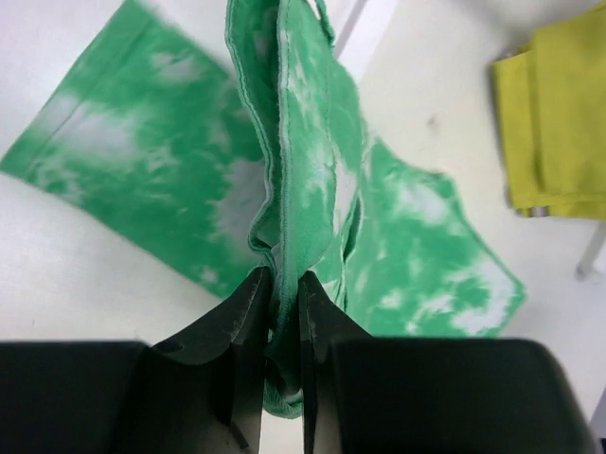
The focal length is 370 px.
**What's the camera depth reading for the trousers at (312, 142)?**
approx. 15.5 centimetres

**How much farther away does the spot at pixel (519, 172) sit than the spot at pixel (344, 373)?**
approx. 40.7 centimetres

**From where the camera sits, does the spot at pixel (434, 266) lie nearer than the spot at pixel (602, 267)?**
yep

